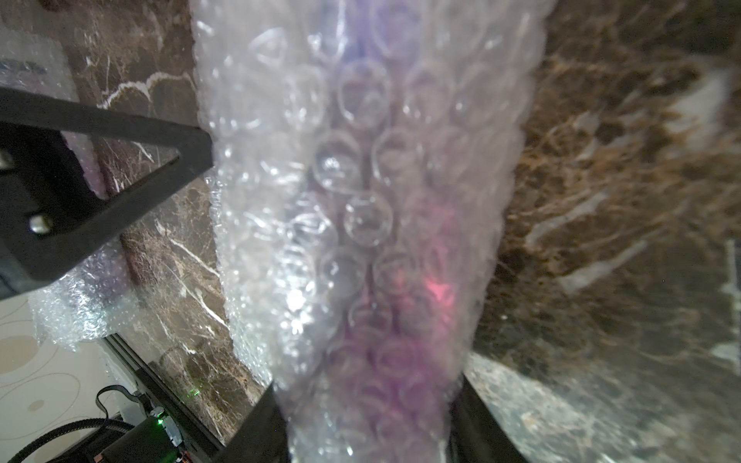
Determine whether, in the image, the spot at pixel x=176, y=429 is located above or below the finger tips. below
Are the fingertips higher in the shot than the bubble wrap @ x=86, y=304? no
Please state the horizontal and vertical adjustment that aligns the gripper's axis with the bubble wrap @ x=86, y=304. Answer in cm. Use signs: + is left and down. [27.9, 8.6]
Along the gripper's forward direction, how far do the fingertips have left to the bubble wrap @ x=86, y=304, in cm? 13.2
